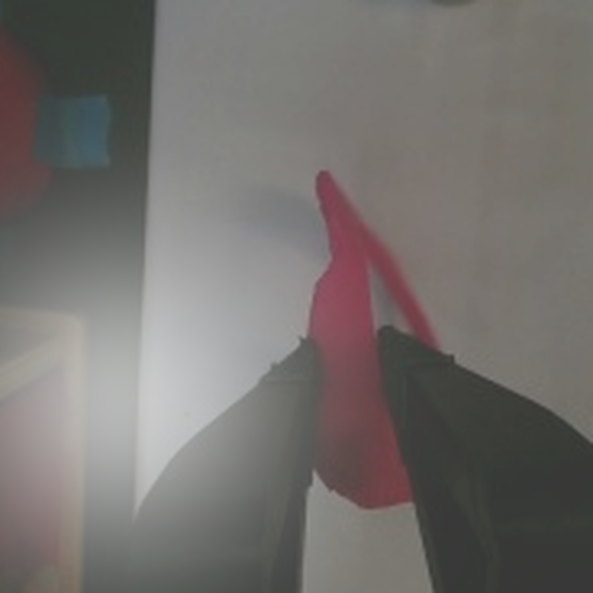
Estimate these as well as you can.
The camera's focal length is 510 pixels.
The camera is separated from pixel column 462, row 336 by 9.7 inches.
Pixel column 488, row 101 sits 9.3 inches from the camera.
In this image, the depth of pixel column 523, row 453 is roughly 3.0 inches.
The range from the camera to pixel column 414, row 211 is 9.6 inches.
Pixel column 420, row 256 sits 9.6 inches from the camera.
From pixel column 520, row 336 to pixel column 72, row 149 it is 9.1 inches.
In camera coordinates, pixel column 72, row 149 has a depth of 9.8 inches.
